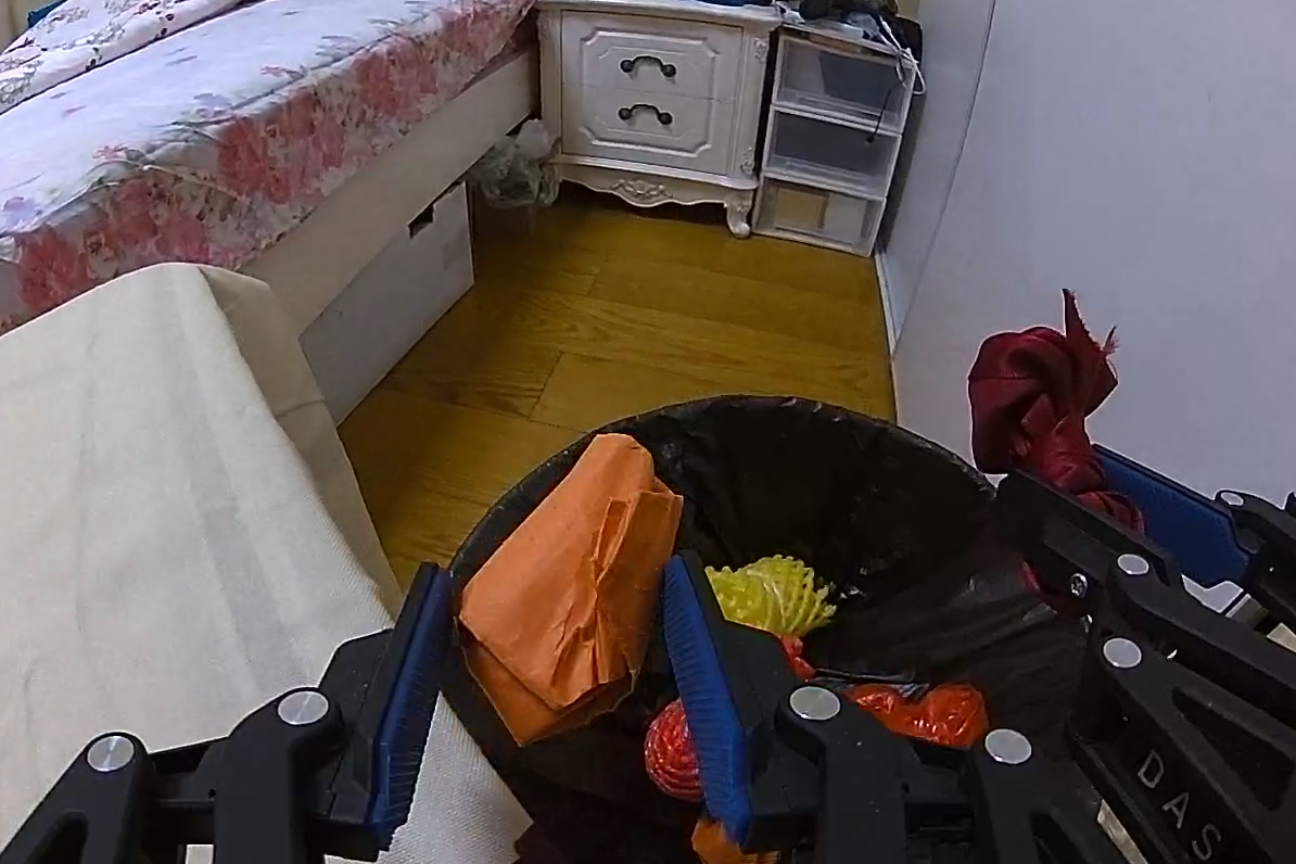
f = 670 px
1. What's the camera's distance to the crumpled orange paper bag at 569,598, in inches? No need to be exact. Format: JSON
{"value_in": 4}
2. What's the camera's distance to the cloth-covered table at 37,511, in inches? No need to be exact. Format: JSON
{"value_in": 7}
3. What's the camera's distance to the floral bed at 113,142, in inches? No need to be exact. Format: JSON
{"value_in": 21}
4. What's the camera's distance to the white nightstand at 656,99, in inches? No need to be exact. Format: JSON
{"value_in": 54}
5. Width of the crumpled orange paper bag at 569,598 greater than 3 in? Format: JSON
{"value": false}
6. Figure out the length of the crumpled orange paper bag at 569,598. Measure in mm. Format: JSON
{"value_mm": 52}
